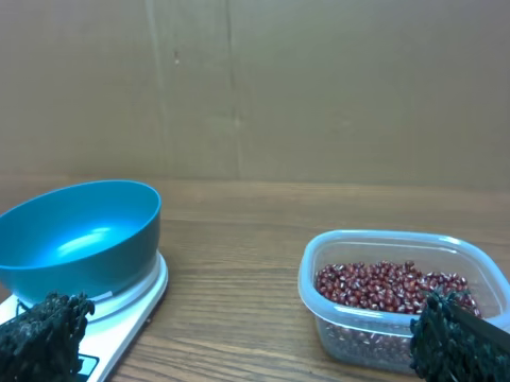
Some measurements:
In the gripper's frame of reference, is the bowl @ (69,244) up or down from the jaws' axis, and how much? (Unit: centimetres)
down 15.2
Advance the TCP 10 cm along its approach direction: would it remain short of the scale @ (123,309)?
yes
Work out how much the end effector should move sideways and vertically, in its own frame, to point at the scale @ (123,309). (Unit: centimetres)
left 12.5, down 16.8
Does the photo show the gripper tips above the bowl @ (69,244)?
no
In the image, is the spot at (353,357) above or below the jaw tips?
below
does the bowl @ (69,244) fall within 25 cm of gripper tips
no
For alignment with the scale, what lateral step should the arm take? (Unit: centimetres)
left 12.5
